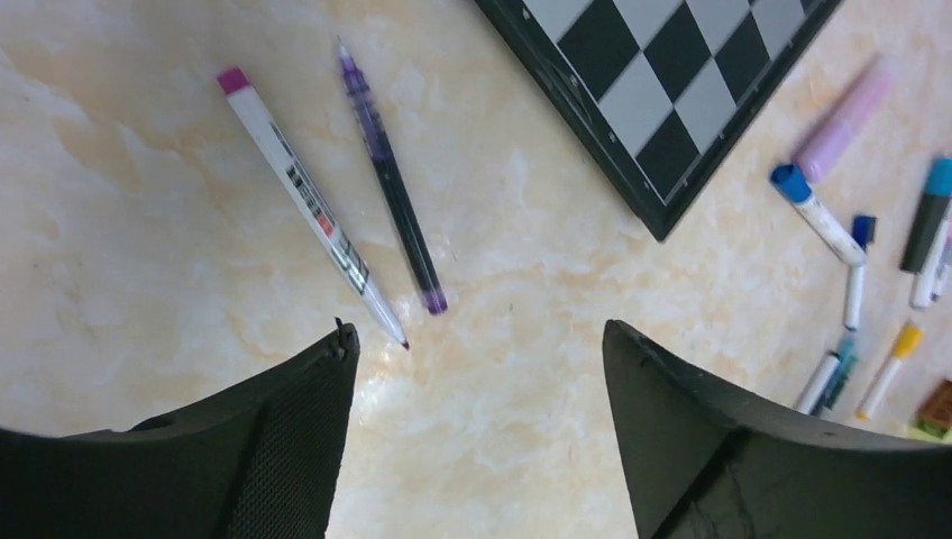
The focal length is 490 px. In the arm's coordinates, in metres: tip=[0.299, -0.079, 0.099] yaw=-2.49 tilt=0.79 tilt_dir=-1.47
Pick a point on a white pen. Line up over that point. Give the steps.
White pen: pixel (246, 103)
Going straight down, the gripper lands at: (395, 275)
Offset right in the image ≈ -0.057 m
Offset up in the image ≈ 0.071 m
Image right, in the arm's axes = (cos(yaw), sin(yaw)) = (cos(-2.49), sin(-2.49)) = (-0.795, -0.606)
Image up, in the arm's axes = (-sin(yaw), cos(yaw)) = (0.606, -0.795)
Move = offset right * image right + offset up * image up = -0.057 * (-0.795, -0.606) + 0.071 * (0.606, -0.795) = (0.088, -0.022) m
Target = tip + move = (0.299, -0.079) + (0.088, -0.022) = (0.387, -0.101) m
Length of the move = sqrt(0.088^2 + (-0.022)^2) = 0.091 m
Already lined up (within 0.02 m)? 0.091 >= 0.02, so no
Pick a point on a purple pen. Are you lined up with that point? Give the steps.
Purple pen: pixel (358, 90)
Going straight down, the gripper lands at: (395, 275)
Offset right in the image ≈ -0.016 m
Offset up in the image ≈ 0.079 m
Image right, in the arm's axes = (cos(yaw), sin(yaw)) = (cos(-2.49), sin(-2.49)) = (-0.795, -0.606)
Image up, in the arm's axes = (-sin(yaw), cos(yaw)) = (0.606, -0.795)
Move = offset right * image right + offset up * image up = -0.016 * (-0.795, -0.606) + 0.079 * (0.606, -0.795) = (0.061, -0.053) m
Target = tip + move = (0.299, -0.079) + (0.061, -0.053) = (0.360, -0.132) m
Length of the move = sqrt(0.061^2 + (-0.053)^2) = 0.081 m
Lined up (within 0.02 m)? 0.081 >= 0.02, so no
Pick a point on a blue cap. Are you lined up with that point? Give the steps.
Blue cap: pixel (788, 179)
Going straight down, the gripper lands at: (395, 275)
Offset right in the image ≈ 0.266 m
Offset up in the image ≈ 0.042 m
Image right, in the arm's axes = (cos(yaw), sin(yaw)) = (cos(-2.49), sin(-2.49)) = (-0.795, -0.606)
Image up, in the arm's axes = (-sin(yaw), cos(yaw)) = (0.606, -0.795)
Move = offset right * image right + offset up * image up = 0.266 * (-0.795, -0.606) + 0.042 * (0.606, -0.795) = (-0.186, -0.195) m
Target = tip + move = (0.299, -0.079) + (-0.186, -0.195) = (0.113, -0.274) m
Length of the move = sqrt((-0.186)^2 + (-0.195)^2) = 0.269 m
Lined up (within 0.02 m)? 0.269 >= 0.02, so no
